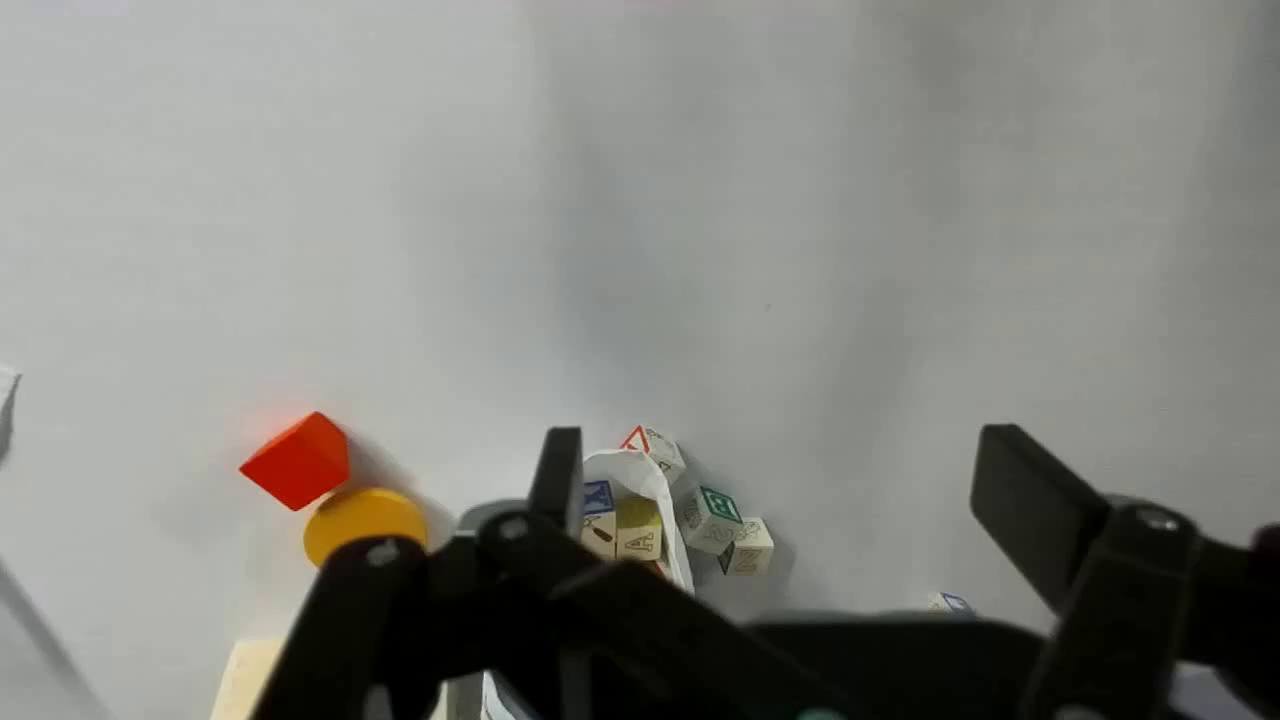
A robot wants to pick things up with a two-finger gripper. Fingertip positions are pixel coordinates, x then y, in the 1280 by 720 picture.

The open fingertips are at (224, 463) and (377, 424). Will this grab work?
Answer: Yes

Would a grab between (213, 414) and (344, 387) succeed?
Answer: No

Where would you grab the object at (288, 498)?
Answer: [[268, 389], [332, 498]]

